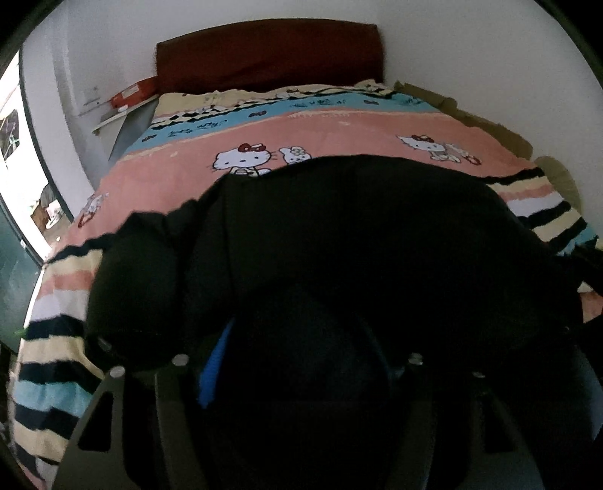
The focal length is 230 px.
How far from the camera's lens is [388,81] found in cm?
116.7

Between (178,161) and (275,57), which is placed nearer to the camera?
(178,161)

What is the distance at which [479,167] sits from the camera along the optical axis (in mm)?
472

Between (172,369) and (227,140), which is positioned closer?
(172,369)

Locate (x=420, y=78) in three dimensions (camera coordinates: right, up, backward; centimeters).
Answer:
(69.2, 99.9, -89.6)

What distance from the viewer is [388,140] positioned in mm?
574

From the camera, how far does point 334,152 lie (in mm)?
507

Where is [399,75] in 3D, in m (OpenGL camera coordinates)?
(0.645, 1.144, -1.046)

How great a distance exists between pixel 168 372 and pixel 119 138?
1.395m

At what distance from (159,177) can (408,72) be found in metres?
1.446

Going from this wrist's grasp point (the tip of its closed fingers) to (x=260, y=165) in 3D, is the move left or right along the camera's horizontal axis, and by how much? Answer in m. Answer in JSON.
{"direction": "left", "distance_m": 0.082}

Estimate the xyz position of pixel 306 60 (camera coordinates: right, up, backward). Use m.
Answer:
(0.047, 1.161, -1.029)

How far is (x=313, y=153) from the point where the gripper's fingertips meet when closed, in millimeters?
464

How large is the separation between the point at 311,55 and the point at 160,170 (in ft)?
3.939

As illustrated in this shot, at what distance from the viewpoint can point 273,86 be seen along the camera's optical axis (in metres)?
1.108

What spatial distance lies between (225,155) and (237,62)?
99.2 centimetres

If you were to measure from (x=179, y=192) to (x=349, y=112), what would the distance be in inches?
28.55

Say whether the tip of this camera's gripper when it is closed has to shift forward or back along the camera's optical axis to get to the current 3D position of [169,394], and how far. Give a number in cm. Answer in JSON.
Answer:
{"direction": "back", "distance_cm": 7.8}

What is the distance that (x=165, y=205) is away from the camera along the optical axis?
36.1 cm

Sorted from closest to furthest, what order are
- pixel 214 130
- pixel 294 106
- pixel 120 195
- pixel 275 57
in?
pixel 120 195 < pixel 214 130 < pixel 294 106 < pixel 275 57

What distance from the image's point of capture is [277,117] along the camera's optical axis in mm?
732

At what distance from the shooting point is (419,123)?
2.318 ft

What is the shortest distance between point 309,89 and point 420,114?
61.9 cm

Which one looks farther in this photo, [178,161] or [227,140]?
[227,140]

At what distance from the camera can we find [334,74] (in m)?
1.120

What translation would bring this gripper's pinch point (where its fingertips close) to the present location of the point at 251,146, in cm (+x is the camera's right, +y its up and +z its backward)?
(-12.3, 31.1, -41.2)

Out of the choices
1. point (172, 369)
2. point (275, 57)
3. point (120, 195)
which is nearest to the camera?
point (172, 369)
